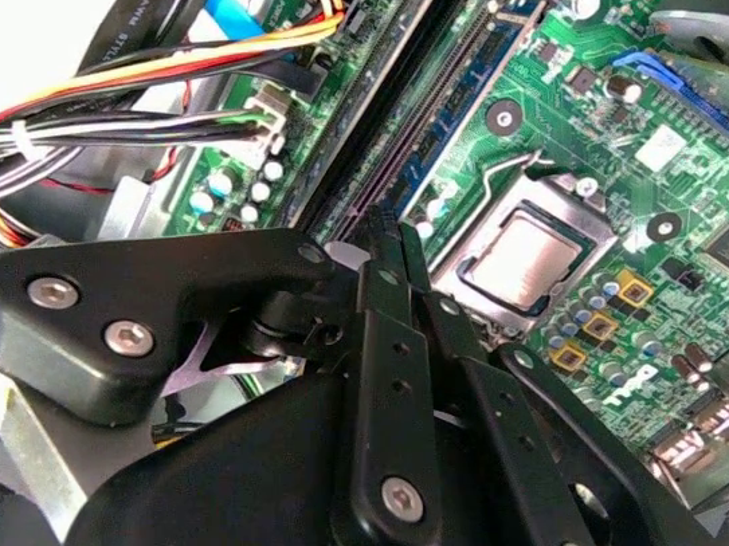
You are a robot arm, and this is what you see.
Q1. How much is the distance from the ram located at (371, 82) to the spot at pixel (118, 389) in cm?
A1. 11.0 centimeters

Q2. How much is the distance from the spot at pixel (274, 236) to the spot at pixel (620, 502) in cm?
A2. 8.5 centimeters

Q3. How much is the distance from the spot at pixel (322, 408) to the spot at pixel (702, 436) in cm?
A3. 23.1 centimeters

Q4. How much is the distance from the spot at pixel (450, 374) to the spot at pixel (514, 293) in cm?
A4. 10.5 centimeters

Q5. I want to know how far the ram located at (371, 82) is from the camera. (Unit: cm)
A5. 14.8 centimeters

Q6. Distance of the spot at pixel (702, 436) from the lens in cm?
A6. 24.3 centimeters

